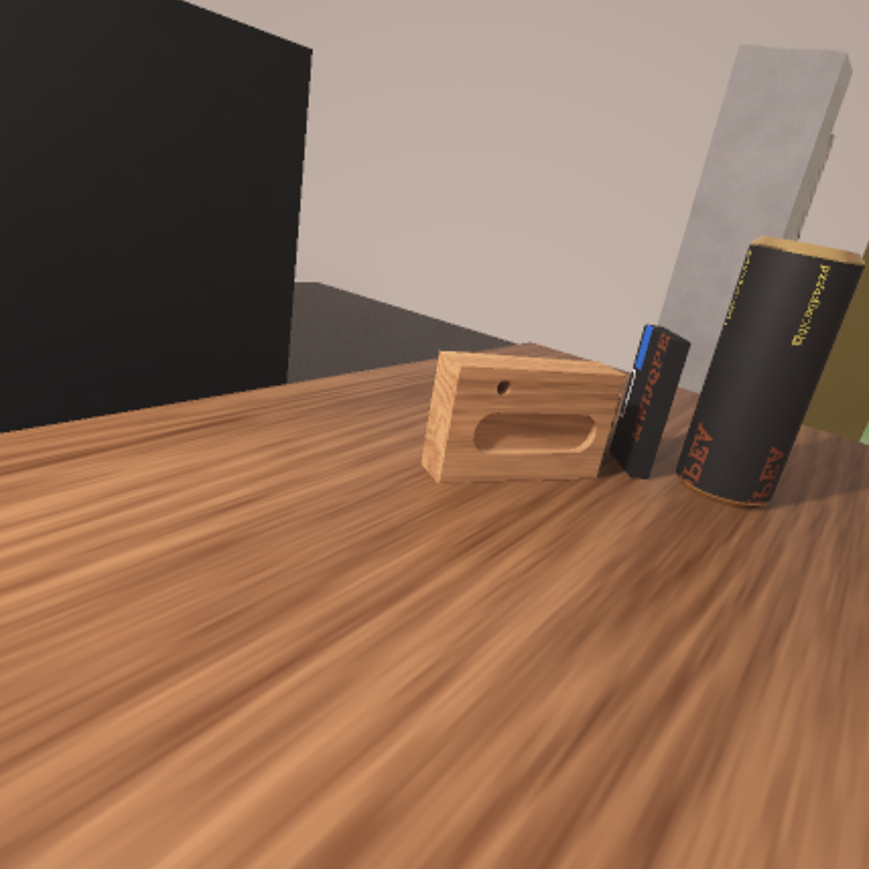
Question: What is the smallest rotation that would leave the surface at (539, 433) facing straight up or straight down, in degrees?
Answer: 90 deg

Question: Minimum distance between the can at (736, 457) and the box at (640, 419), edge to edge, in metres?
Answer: 0.017m

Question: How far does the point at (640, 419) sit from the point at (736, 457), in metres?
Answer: 0.053m

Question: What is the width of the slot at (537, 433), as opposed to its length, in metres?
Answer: 0.021m

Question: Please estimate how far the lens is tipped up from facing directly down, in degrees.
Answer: 70 deg

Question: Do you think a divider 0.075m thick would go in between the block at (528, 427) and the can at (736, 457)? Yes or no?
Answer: no

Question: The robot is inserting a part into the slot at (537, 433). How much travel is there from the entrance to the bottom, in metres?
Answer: 0.005m

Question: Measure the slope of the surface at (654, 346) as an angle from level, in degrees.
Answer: 89 deg

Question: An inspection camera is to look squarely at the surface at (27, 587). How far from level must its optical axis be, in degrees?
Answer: 90 deg

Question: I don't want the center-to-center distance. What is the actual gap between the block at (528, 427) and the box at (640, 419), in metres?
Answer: 0.023m

